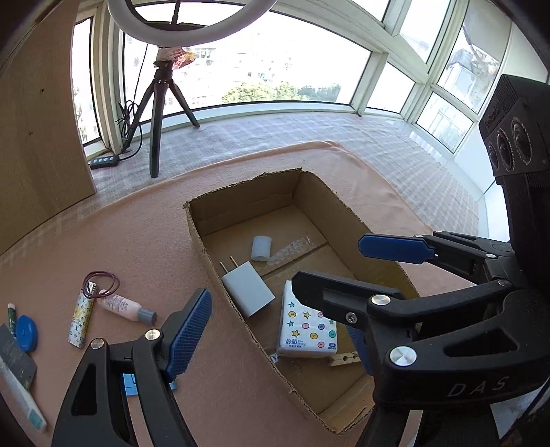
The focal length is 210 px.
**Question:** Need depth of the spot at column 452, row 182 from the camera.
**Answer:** The camera sees the spot at column 452, row 182 at a depth of 26 inches.

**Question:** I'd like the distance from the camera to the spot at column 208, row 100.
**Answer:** The depth of the spot at column 208, row 100 is 17 inches.

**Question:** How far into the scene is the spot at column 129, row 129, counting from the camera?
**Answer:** The estimated depth of the spot at column 129, row 129 from the camera is 12 inches.

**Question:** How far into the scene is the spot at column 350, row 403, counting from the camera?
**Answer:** The spot at column 350, row 403 appears at a camera distance of 6 inches.

